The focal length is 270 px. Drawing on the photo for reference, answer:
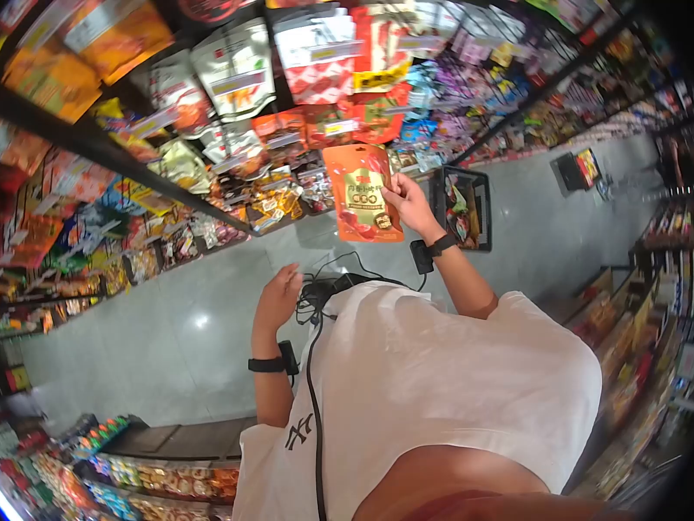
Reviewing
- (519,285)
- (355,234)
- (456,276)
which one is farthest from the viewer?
(519,285)

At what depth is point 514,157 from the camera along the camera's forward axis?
4.372ft

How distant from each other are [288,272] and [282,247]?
38.74 inches

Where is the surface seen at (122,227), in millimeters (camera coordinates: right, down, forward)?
(-910, -136, 795)

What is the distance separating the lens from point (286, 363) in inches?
18.22

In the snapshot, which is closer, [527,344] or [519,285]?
[527,344]

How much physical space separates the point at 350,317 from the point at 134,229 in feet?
3.50

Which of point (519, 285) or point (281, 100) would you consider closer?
point (281, 100)

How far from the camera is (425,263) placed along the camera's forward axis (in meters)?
0.52

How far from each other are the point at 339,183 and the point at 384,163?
0.361ft

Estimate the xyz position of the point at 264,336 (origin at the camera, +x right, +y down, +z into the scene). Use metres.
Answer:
(-0.141, 0.132, 0.434)

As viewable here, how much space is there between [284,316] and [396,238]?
286mm

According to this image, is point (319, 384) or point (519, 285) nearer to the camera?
point (319, 384)

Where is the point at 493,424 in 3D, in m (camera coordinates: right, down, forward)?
(0.118, 0.127, 0.157)

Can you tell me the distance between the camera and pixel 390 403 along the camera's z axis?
228 millimetres

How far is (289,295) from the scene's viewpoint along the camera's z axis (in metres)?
0.47

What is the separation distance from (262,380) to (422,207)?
422 mm

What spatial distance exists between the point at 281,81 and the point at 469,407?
0.74 metres

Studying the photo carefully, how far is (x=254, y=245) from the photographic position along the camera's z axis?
140.1cm

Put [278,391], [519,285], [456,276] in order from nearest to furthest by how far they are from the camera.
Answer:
1. [278,391]
2. [456,276]
3. [519,285]

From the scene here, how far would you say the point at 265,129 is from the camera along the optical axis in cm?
67.2

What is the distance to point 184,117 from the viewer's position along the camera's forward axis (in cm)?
48.4

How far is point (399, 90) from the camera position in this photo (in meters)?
0.68
